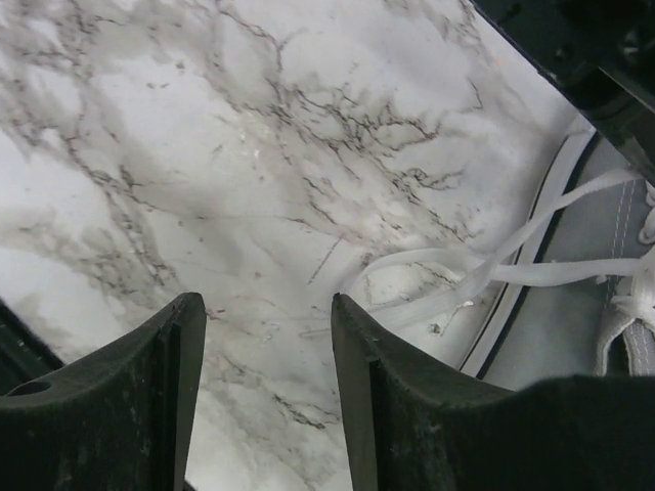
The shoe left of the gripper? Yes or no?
No
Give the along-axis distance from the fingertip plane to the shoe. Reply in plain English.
The approach-axis offset between the TCP and the shoe is 3.9 cm.
